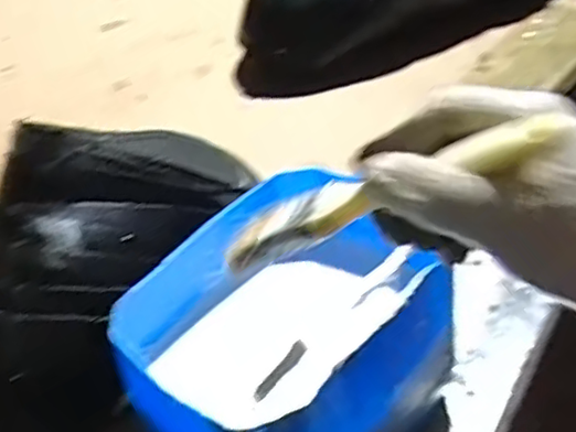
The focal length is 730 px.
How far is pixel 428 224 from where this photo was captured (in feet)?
0.944

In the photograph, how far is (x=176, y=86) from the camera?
2.700 ft

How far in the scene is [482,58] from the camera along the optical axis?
2.720 ft

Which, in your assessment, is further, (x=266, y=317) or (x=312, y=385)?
(x=266, y=317)

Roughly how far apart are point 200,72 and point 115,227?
424mm

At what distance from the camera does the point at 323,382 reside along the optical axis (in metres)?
0.345

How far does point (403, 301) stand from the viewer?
1.255ft

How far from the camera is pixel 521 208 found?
0.275m

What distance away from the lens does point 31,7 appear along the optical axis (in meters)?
0.973

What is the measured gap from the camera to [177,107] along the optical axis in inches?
31.02

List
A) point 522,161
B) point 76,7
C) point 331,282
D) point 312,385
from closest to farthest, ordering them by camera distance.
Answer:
point 522,161 < point 312,385 < point 331,282 < point 76,7

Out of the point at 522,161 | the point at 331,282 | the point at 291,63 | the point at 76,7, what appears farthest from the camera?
the point at 76,7

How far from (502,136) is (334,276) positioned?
21.6 cm

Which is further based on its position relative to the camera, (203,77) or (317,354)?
(203,77)

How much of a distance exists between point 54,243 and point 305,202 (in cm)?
17.7

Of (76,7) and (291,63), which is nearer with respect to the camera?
(291,63)

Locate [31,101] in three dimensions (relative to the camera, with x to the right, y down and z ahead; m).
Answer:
(-0.285, -0.127, 0.809)

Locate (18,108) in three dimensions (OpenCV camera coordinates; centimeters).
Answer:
(-29.4, -11.8, 79.5)

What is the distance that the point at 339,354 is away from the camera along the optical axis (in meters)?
0.359

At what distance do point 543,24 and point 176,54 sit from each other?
1.492 ft

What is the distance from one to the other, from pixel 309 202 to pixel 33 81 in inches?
23.39

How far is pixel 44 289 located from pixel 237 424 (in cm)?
15.5

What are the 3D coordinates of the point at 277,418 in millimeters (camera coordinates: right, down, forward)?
(-5, 91, 334)
